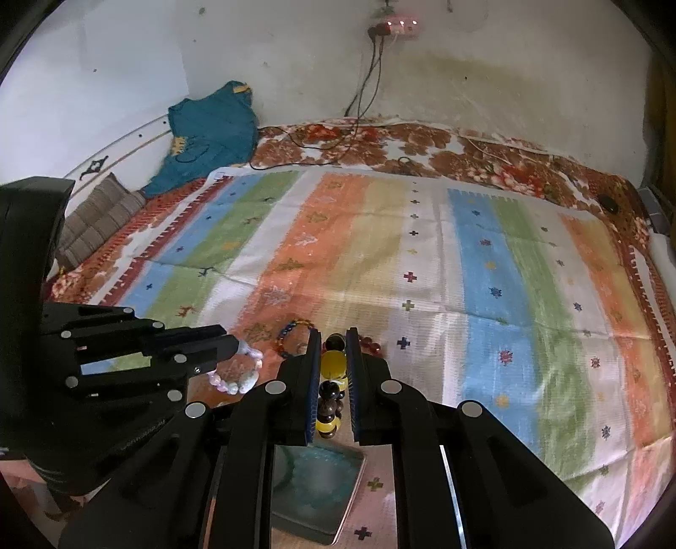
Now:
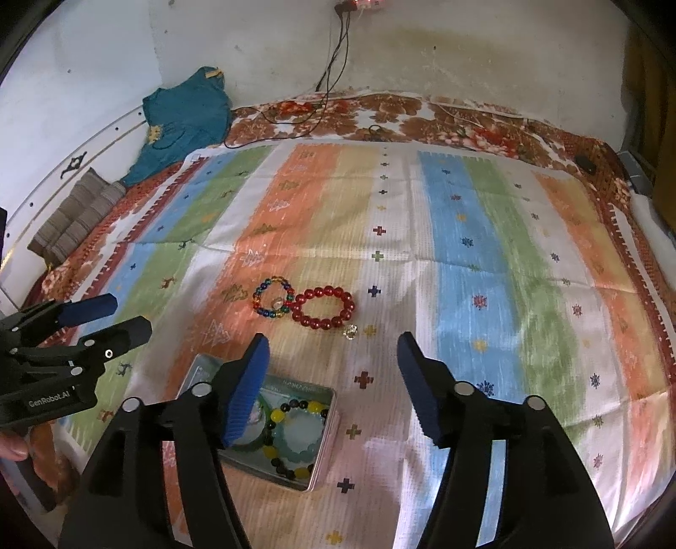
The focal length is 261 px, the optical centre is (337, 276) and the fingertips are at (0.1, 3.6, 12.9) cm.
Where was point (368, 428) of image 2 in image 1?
[390, 481]
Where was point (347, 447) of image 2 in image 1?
[367, 498]
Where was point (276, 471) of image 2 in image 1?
[296, 517]
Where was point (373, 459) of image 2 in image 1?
[392, 511]
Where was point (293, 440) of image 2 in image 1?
[315, 488]
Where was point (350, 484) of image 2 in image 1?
[368, 532]
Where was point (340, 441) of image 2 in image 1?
[361, 492]
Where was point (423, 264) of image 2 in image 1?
[453, 316]
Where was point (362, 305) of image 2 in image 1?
[390, 358]
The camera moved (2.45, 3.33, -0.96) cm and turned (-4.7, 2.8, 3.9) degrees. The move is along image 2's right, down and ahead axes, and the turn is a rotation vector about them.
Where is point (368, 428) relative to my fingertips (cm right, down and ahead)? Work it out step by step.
Same point in image 1: (390, 481)
Lens distortion: too large to triangulate
Depth ≈ 21.7 cm
Right of the camera ≈ 3.0 cm
Down from the camera ≈ 14.5 cm
From the fingertips = (right, down, depth) − fingertips = (3.0, 14.5, 21.7) − (0.1, 3.6, 12.9) = (2.9, 10.9, 8.8) cm
Is that point where the fingertips would close? no
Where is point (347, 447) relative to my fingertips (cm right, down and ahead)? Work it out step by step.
Same point in image 1: (367, 498)
Lens distortion: too large to triangulate
Depth ≈ 20.7 cm
Right of the camera ≈ 0.9 cm
Down from the camera ≈ 16.2 cm
From the fingertips = (right, down, depth) − fingertips = (0.9, 16.2, 20.7) − (0.1, 3.6, 12.9) = (0.8, 12.6, 7.8) cm
Is that point where the fingertips would close? no
